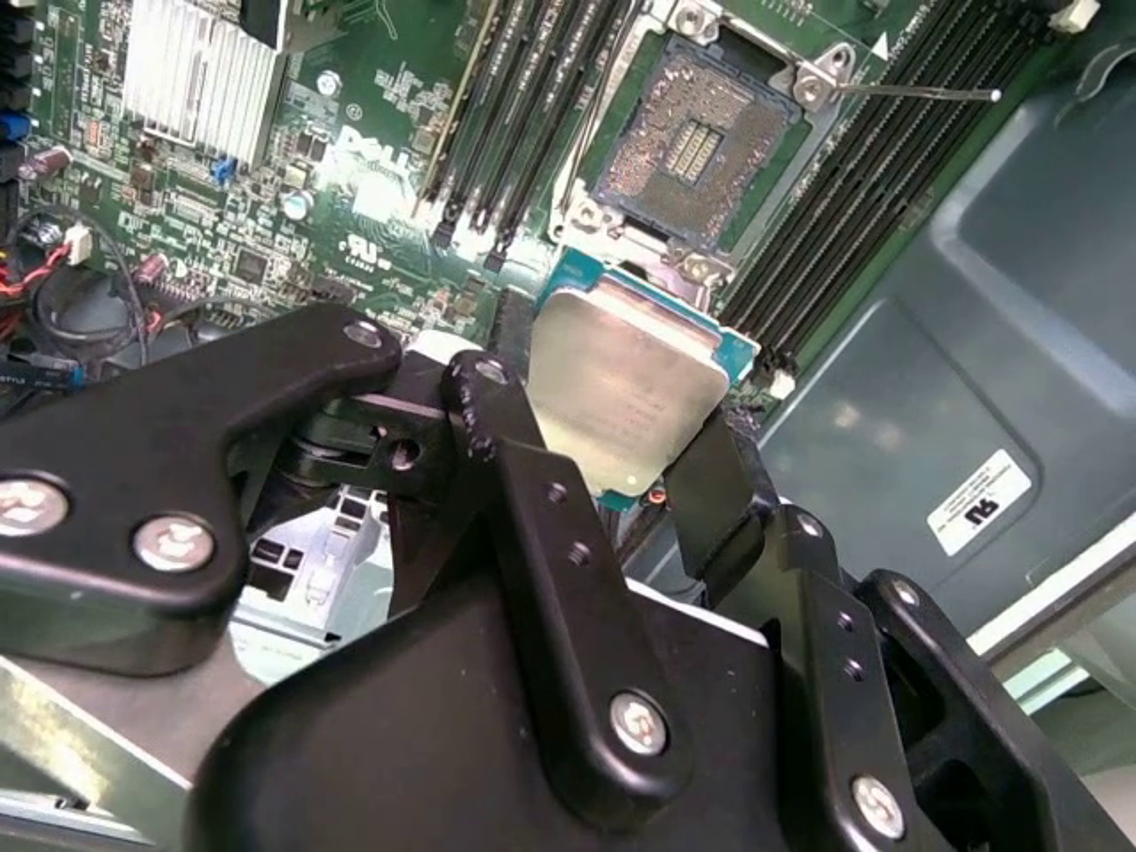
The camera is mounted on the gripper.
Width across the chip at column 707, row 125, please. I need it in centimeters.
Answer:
It measures about 4.7cm.
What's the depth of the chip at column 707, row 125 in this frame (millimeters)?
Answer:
About 238mm.
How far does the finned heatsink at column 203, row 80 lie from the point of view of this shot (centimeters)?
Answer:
Roughly 22.7cm.
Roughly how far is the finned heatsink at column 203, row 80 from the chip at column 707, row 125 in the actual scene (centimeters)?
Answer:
roughly 16.7cm
